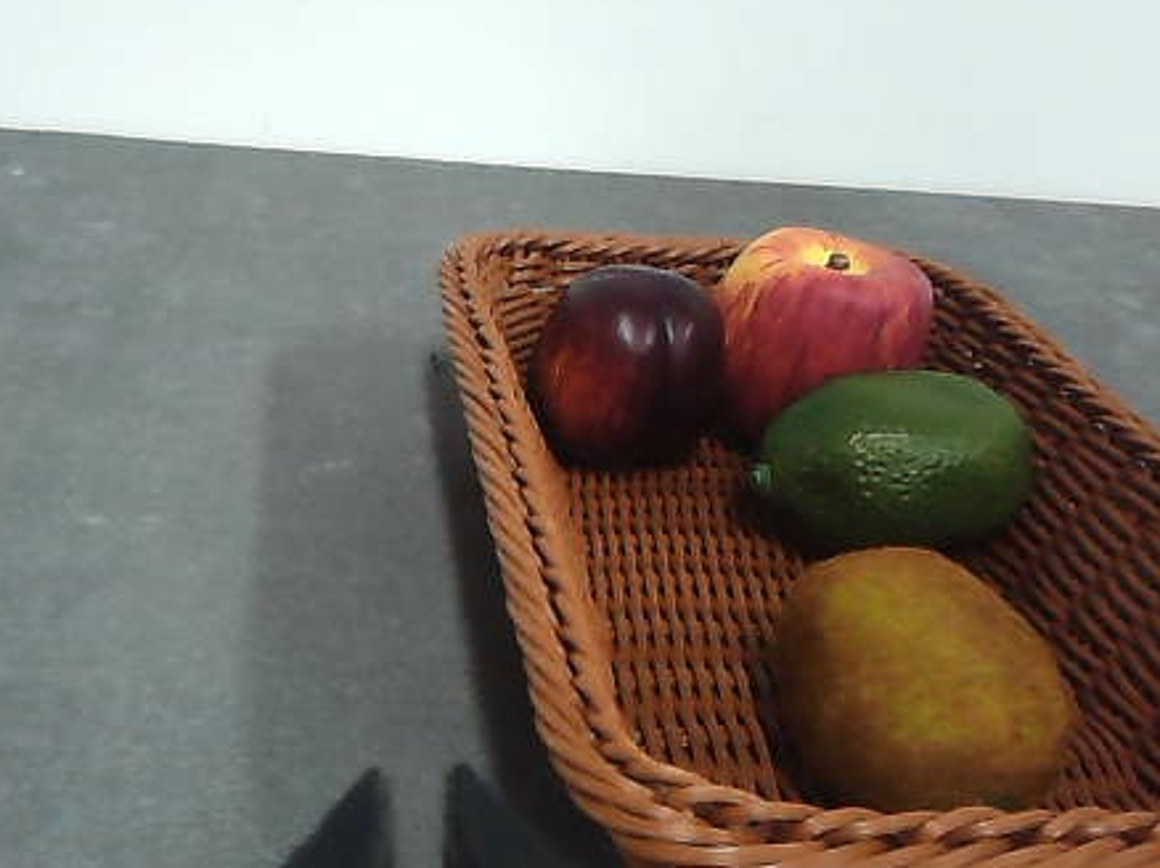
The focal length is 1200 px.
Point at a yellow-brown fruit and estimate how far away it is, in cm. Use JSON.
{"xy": [920, 681], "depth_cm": 25.2}
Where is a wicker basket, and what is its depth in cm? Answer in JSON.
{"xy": [613, 752], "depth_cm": 20.7}
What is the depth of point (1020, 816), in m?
0.205
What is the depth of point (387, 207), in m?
0.633
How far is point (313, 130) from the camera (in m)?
0.698
